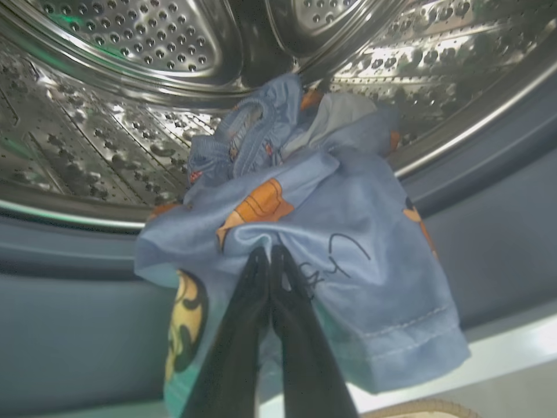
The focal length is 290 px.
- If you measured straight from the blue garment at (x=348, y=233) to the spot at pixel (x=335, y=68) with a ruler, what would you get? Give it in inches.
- 12.9 inches.
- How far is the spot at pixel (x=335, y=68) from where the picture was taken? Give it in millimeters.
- 368 millimeters.
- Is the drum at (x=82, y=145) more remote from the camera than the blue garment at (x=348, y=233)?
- Yes.
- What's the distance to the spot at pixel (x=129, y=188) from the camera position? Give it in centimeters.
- 28.7 centimeters.
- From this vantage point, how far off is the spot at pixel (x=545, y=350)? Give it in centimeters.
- 16.0 centimeters.
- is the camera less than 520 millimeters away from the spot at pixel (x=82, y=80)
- Yes.
